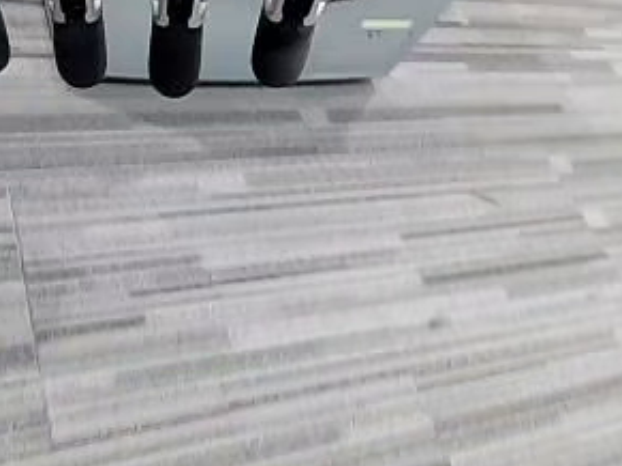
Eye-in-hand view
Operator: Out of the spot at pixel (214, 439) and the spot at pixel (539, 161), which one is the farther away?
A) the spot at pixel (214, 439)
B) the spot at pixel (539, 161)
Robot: B
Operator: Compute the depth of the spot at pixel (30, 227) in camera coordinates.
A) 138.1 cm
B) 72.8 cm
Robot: B
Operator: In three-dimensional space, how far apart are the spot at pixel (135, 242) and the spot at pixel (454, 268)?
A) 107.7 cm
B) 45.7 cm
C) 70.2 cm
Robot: B
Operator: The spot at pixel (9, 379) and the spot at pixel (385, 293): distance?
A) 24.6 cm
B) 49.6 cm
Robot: B
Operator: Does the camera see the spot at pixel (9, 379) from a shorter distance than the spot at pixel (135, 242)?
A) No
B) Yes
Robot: B
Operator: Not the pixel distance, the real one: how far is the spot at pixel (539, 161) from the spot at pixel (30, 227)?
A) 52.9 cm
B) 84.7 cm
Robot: B
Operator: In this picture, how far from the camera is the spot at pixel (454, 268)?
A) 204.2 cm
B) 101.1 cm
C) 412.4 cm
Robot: B
